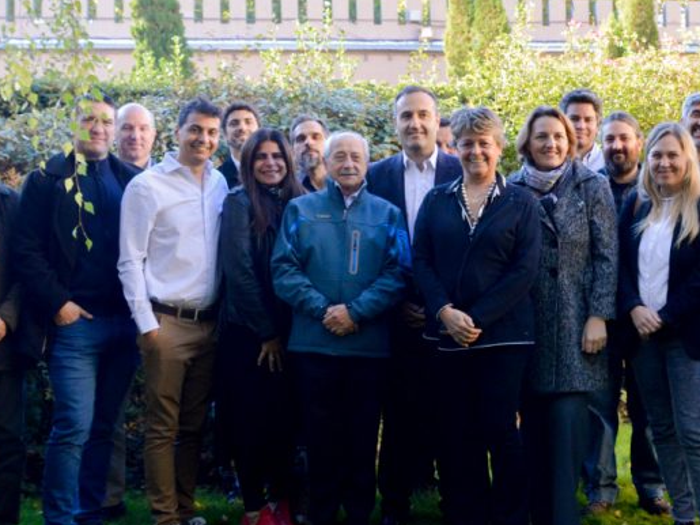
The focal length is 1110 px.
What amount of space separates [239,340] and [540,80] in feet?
25.7

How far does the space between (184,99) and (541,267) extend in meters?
4.95

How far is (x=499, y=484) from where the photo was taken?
5.60 meters

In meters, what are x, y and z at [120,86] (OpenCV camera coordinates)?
(-2.33, -1.80, 11.74)

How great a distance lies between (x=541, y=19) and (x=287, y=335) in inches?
1312

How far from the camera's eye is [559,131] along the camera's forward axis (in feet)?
18.6

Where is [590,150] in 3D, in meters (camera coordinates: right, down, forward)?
(1.47, -0.69, 6.70)

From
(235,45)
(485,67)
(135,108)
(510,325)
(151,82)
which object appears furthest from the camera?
(235,45)

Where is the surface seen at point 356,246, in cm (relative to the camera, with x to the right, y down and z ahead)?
(4, -8, 572)

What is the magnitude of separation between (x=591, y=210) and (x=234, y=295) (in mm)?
1910

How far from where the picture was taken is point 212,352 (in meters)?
6.08

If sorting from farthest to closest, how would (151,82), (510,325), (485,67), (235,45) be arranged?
(235,45), (485,67), (151,82), (510,325)

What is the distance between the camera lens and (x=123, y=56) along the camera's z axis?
37.4 m

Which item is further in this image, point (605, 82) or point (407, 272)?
point (605, 82)

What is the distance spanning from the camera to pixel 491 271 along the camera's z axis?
17.8 ft

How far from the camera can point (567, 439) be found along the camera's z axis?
18.3 ft

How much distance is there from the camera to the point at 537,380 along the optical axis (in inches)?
220

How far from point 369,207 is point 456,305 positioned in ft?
2.43

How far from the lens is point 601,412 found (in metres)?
6.19

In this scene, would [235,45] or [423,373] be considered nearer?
[423,373]

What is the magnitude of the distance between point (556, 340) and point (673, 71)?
8.67 m

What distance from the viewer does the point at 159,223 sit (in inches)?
234
